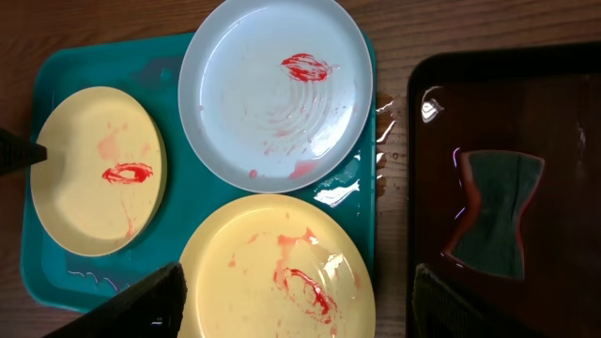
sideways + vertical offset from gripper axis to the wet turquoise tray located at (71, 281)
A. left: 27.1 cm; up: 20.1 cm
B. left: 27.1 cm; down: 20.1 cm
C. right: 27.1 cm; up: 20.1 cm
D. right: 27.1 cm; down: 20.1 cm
B
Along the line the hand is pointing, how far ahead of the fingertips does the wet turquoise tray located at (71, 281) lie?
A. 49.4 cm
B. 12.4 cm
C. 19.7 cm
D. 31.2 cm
C
